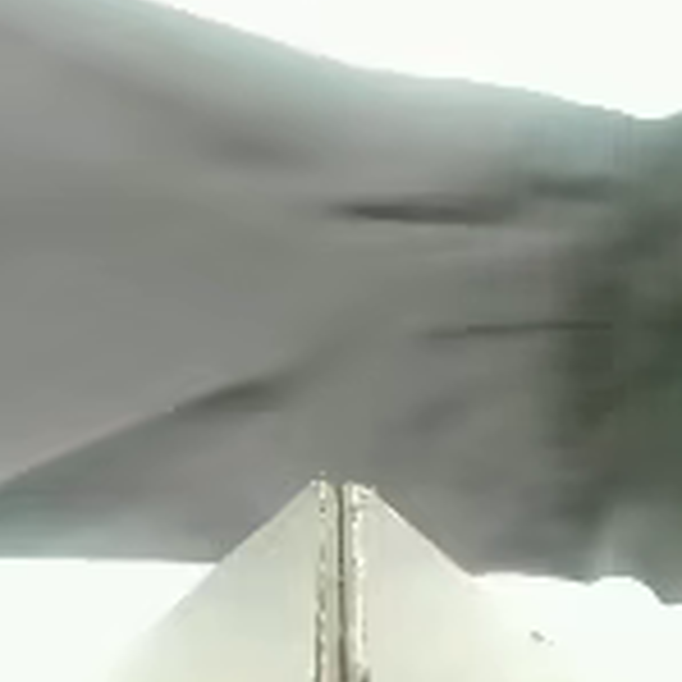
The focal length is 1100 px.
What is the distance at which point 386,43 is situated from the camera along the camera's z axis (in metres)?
0.360

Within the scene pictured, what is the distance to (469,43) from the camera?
37.3 cm

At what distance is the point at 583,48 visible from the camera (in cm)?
39.8

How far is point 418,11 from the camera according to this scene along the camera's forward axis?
363 mm

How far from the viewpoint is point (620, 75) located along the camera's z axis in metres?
0.409

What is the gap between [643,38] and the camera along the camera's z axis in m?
0.412
